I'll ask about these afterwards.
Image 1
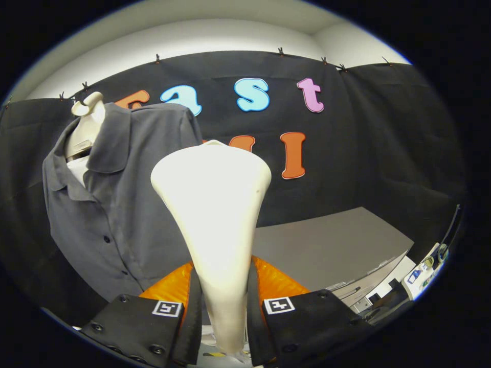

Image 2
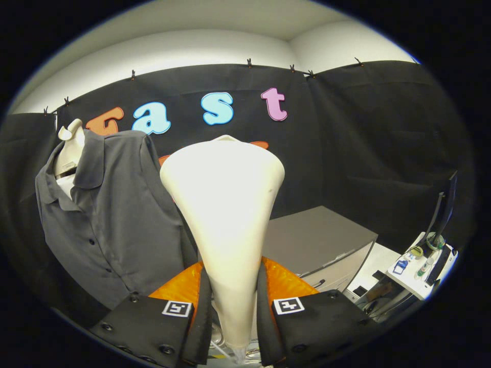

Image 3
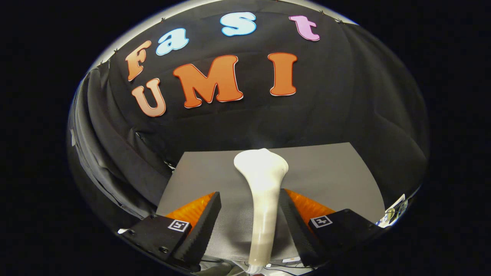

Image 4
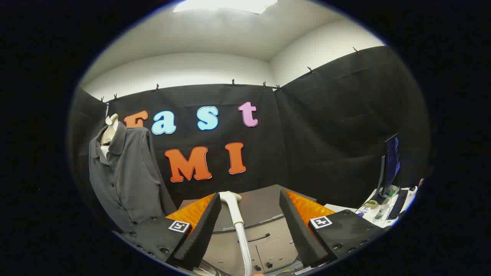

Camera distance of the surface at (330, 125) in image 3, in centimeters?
Around 81.9 cm.
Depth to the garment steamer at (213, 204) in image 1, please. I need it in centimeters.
Around 10.9 cm.
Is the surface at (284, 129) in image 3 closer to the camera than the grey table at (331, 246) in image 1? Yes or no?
No.
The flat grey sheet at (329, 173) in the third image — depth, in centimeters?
Around 26.2 cm.
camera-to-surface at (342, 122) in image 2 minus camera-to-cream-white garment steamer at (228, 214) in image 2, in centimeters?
Around 86.5 cm.
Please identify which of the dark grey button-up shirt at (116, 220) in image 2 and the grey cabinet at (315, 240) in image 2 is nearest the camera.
The dark grey button-up shirt.
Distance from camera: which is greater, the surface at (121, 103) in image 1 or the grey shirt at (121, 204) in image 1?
The surface at (121, 103) in image 1.
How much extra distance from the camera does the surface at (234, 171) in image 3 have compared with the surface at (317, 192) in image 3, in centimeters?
Around 7.1 cm.
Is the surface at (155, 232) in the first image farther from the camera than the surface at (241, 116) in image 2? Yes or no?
No.
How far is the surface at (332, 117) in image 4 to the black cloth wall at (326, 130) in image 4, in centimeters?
Around 13.5 cm.
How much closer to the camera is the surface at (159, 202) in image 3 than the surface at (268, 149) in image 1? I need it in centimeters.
73.6 cm.
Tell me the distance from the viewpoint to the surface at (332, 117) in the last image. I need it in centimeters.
Around 85.1 cm.
